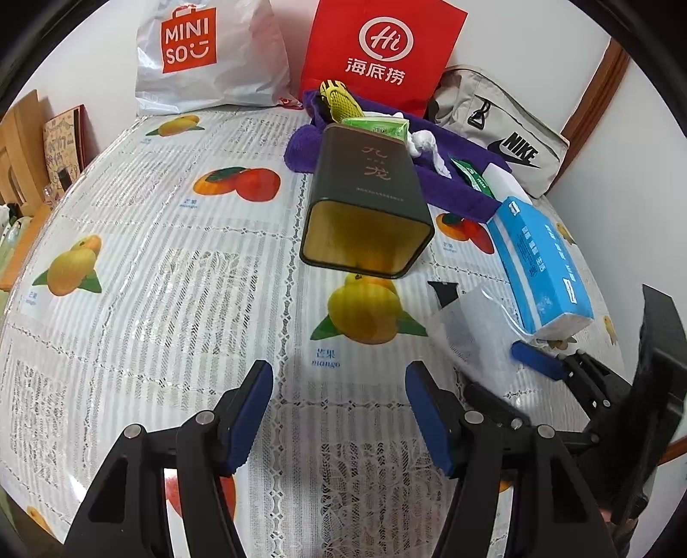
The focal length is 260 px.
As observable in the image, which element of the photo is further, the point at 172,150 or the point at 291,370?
the point at 172,150

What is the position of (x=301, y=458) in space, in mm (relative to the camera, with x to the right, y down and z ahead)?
(-20, 86, 123)

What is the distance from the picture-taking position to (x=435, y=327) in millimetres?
189

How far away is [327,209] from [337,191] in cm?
1.3

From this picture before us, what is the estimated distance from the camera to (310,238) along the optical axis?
0.167 metres

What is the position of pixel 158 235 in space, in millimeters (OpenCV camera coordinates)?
(-142, -49, 168)

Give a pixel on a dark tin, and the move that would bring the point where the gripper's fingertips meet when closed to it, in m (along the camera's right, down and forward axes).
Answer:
(369,206), offset (0.018, -0.087, 0.013)

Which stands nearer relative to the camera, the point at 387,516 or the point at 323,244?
the point at 387,516

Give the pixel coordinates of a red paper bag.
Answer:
[382, 51]

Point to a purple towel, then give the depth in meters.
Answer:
(448, 184), 0.251 meters

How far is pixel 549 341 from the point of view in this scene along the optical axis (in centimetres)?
21.9

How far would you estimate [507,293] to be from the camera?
0.777 feet

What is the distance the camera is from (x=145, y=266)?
0.503 feet

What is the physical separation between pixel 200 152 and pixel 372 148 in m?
0.191

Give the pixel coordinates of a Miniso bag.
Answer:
(206, 55)

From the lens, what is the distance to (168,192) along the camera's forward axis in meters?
0.193

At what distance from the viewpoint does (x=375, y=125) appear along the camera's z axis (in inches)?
8.77

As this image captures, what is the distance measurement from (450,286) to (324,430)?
0.157 m

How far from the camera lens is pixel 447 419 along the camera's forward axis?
0.241 feet

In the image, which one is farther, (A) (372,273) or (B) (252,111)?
(B) (252,111)

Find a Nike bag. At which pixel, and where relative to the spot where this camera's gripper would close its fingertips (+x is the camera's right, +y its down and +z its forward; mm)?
(506, 128), offset (312, -352, 209)

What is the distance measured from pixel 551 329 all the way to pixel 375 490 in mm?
214
